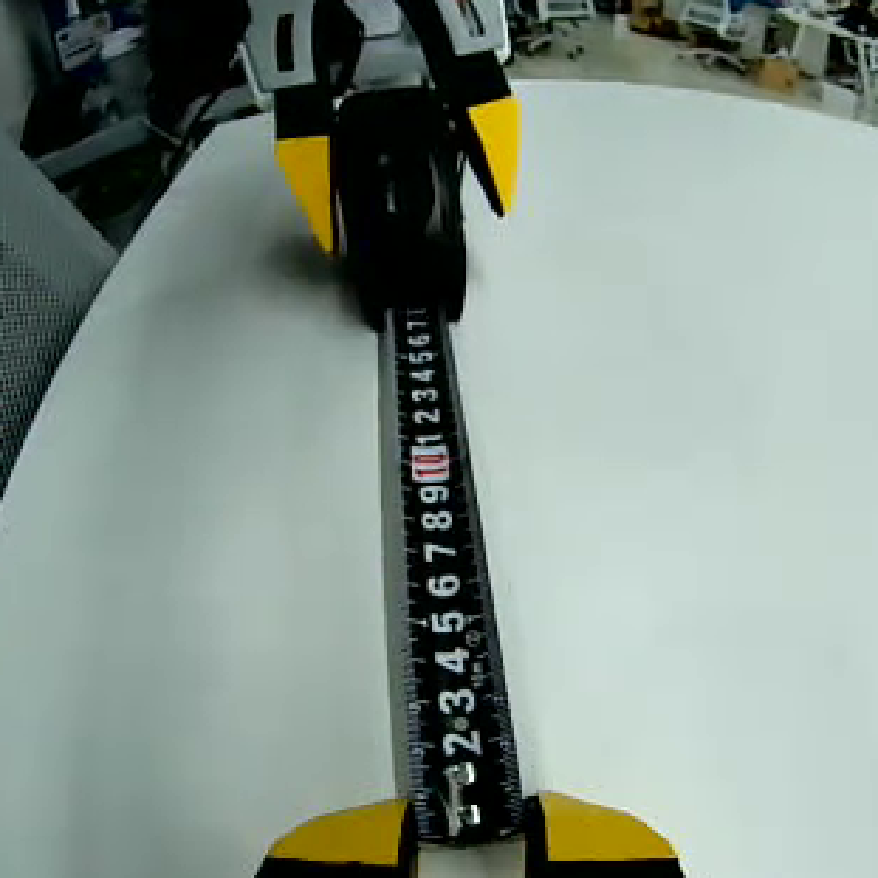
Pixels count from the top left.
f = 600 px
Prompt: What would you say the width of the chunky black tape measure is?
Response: ~2.4 centimeters.

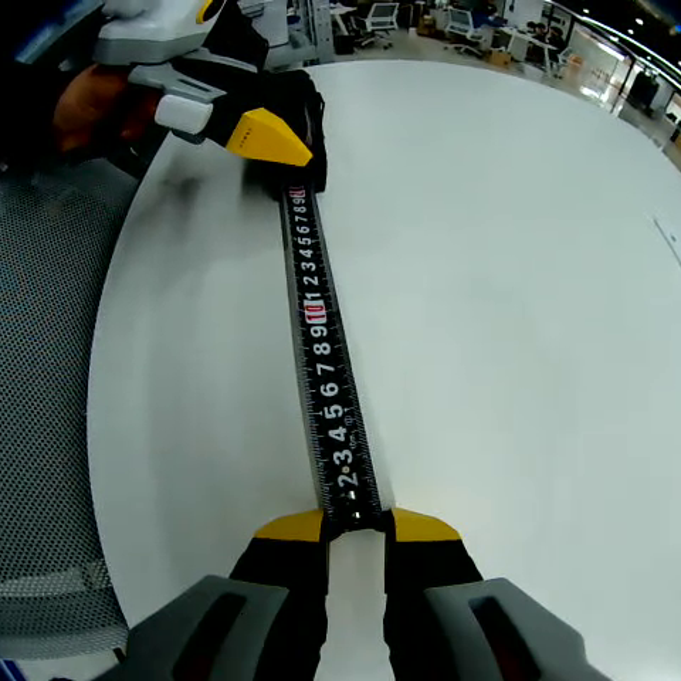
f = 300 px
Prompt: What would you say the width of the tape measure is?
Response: ~2.3 centimeters.

